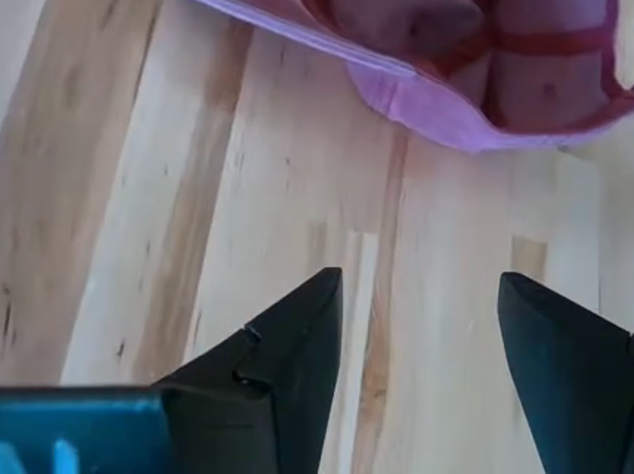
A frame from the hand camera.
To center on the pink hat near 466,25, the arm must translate right.
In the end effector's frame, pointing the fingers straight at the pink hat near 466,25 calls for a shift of 3.6 cm right and 6.4 cm up.
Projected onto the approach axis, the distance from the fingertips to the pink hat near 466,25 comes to 22.0 cm.
